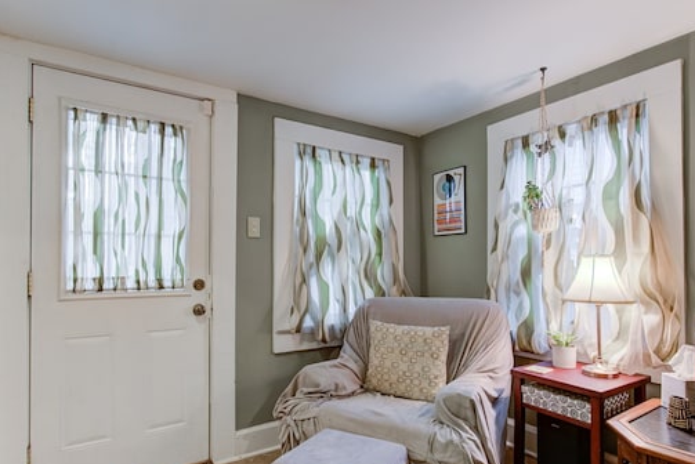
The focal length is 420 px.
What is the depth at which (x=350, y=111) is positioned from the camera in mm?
2937

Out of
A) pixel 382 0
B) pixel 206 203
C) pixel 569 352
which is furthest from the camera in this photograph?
pixel 206 203

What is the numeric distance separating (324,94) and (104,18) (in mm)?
1211

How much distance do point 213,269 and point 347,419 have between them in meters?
1.17

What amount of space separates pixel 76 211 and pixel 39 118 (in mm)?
476

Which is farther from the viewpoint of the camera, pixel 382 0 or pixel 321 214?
pixel 321 214

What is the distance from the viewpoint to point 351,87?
2.56 m

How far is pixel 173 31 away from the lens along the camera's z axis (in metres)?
1.97

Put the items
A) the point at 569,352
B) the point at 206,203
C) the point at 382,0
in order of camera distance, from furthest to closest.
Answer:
the point at 206,203, the point at 569,352, the point at 382,0

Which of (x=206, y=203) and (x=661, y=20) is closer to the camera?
(x=661, y=20)

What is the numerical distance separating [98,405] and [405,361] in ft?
5.31

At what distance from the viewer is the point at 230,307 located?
2.52 meters

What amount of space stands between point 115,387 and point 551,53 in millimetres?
2841

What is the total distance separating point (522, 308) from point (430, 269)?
907 mm

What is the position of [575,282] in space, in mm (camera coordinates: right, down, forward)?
(1143, 255, 2069)

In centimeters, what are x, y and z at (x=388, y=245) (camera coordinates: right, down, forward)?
(32, 10, 318)

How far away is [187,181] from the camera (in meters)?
2.46

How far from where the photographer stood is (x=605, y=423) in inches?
67.6

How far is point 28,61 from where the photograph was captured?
6.75 ft

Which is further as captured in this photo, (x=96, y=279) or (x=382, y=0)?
(x=96, y=279)

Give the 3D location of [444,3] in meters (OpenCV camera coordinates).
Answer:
(0.40, -0.93, 1.75)

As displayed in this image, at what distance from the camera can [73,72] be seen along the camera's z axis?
217 cm

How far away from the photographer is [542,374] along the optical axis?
202 centimetres
